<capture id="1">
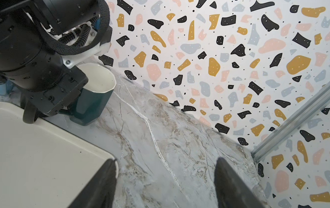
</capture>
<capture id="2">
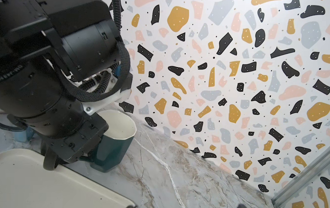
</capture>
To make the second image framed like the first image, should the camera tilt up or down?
Down
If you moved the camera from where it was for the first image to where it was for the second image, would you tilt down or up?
Up
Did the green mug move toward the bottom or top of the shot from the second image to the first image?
Top
